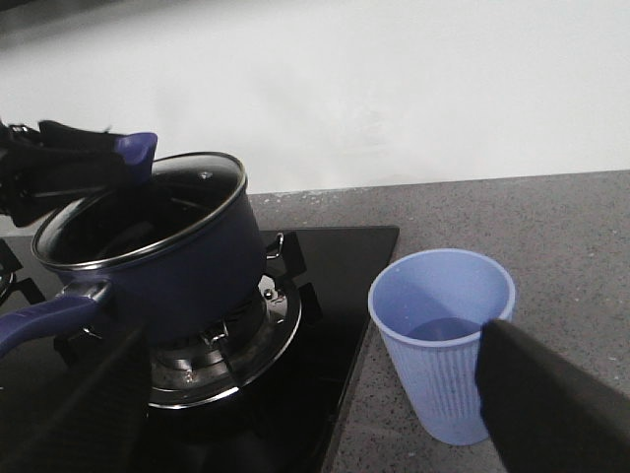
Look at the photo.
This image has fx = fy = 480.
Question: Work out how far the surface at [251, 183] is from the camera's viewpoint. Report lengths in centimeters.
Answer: 68.3 centimeters

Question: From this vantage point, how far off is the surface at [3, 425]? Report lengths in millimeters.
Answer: 73 millimeters

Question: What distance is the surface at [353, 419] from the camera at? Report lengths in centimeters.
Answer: 34.5 centimeters

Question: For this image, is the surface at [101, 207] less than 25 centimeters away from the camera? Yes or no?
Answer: no

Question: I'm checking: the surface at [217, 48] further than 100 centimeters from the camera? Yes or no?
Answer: no

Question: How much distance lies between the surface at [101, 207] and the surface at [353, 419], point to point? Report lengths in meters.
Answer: 0.249 meters

